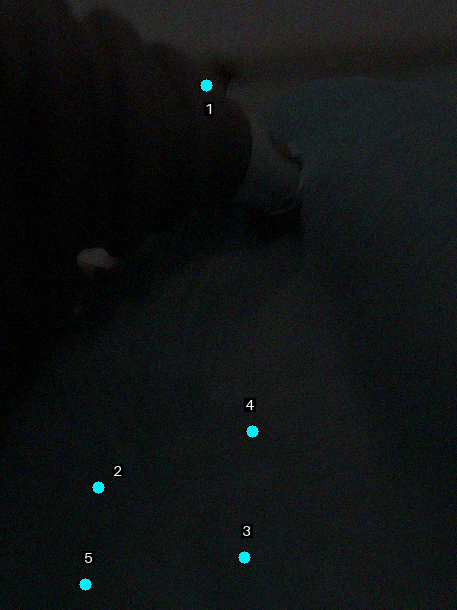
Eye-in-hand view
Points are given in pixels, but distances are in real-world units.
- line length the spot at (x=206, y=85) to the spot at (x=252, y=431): 9 centimetres
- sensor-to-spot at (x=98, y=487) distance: 7 centimetres
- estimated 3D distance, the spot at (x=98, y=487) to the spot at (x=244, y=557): 4 centimetres
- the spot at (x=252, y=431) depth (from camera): 8 centimetres
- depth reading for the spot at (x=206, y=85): 7 centimetres
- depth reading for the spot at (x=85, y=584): 6 centimetres
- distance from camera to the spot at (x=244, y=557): 6 centimetres
